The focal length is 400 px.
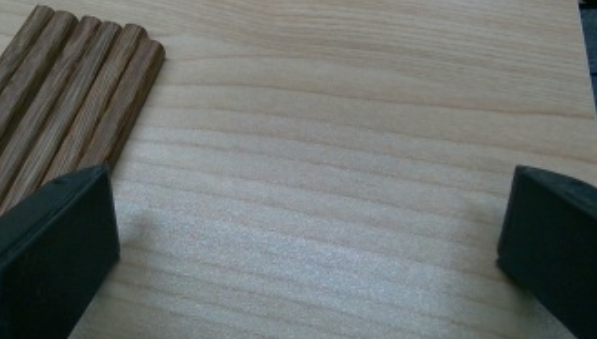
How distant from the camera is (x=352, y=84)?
0.389ft

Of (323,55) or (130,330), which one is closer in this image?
(130,330)

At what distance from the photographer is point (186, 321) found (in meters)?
0.089

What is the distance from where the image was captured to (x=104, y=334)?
0.087m

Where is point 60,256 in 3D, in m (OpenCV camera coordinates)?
(-0.039, 0.014, 0.063)

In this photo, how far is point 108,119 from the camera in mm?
102

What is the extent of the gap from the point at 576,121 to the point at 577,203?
0.061m

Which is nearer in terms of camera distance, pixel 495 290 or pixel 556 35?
pixel 495 290

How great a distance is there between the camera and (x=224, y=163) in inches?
4.16

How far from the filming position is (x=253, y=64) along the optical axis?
12.0 centimetres

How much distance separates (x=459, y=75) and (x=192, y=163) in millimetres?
84

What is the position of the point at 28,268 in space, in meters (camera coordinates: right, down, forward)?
(-0.040, 0.015, 0.056)

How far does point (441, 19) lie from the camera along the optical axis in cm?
13.1

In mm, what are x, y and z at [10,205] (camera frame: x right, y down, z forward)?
(-70, 9, 91)

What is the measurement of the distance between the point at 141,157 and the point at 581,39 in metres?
0.142

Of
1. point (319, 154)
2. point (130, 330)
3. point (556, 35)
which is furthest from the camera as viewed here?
point (556, 35)

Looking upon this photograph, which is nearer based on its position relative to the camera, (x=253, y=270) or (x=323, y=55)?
(x=253, y=270)

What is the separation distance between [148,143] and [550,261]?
3.77 inches

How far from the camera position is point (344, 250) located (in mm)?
98

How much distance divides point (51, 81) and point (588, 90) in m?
0.157

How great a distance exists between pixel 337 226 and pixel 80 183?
59 mm

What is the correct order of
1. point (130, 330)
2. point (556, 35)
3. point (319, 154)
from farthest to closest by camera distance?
point (556, 35) > point (319, 154) > point (130, 330)

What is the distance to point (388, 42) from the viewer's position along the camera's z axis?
0.414ft
